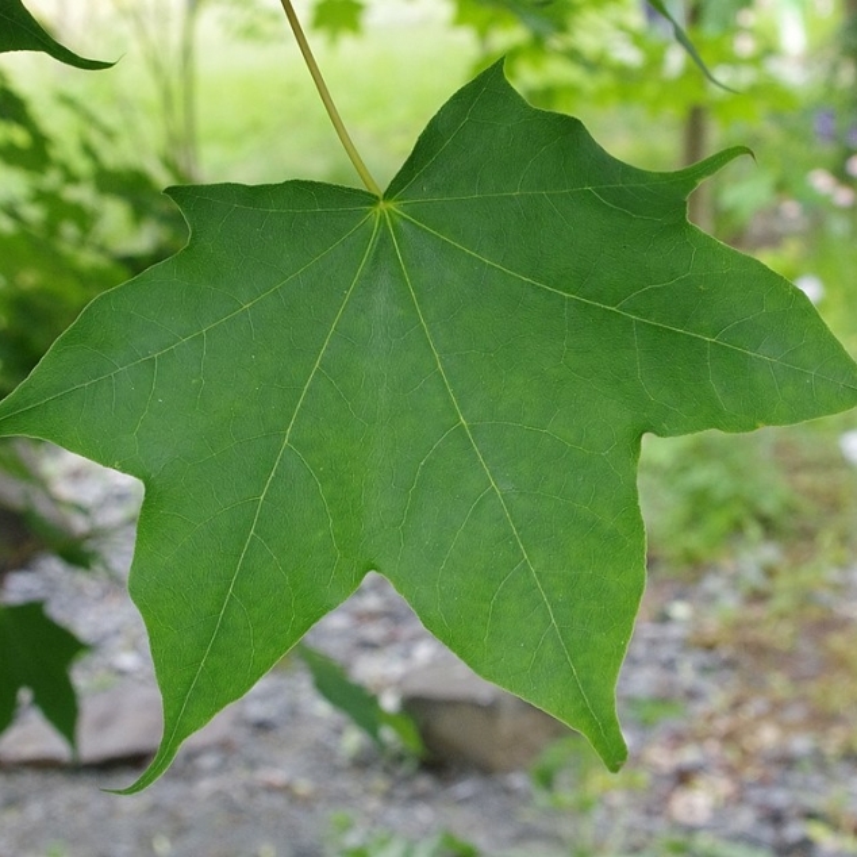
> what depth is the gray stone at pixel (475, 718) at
Close to 2.50 m.
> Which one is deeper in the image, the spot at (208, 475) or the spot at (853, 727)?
It would be the spot at (853, 727).
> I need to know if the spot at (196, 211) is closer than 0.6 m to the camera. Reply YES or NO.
NO
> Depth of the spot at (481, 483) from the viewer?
Roughly 1.26 m.
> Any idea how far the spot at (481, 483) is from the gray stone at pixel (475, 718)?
1.30 m or so.
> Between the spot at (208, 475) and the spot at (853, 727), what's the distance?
Roughly 1.56 m in a straight line.
